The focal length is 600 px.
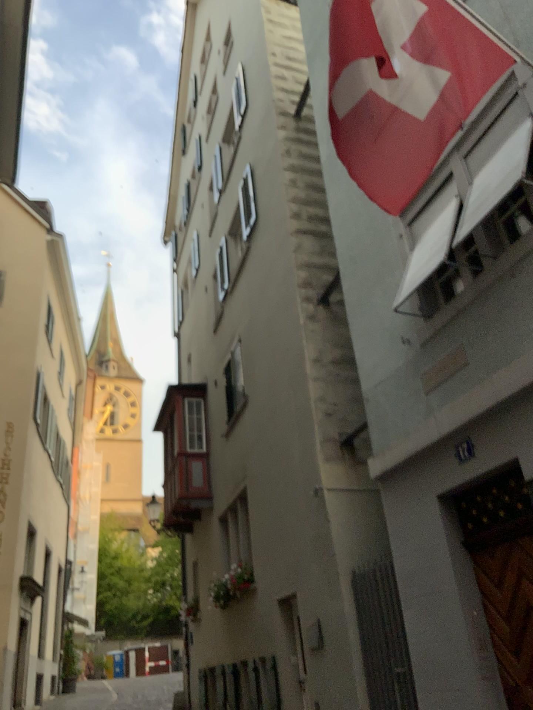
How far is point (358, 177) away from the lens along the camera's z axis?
320 centimetres

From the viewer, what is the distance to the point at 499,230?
4699mm

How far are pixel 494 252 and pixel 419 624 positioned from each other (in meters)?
3.02

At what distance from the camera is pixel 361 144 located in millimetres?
3238

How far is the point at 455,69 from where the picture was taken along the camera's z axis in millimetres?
3338

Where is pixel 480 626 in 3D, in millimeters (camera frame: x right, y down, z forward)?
(1556, 2003, 4387)

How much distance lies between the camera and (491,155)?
462 cm

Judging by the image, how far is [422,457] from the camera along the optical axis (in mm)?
4992

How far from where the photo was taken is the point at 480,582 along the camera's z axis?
4.53 metres

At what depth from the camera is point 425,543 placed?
484 cm

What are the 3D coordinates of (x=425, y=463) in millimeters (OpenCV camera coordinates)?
(1302, 912, 4969)

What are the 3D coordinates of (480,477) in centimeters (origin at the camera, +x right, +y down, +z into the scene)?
(157, 92, 444)

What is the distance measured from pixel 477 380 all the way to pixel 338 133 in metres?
2.20

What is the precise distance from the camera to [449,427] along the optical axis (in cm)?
460
